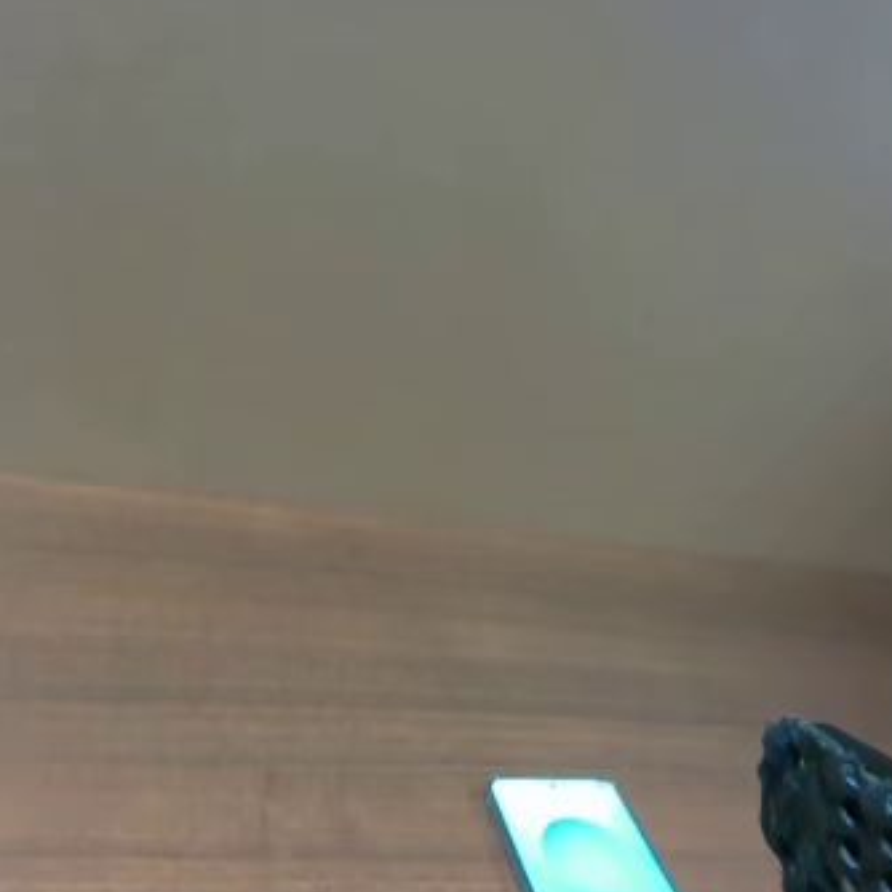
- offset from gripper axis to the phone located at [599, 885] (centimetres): right: 9.6 and down: 25.9
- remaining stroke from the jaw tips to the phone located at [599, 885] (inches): 7.2
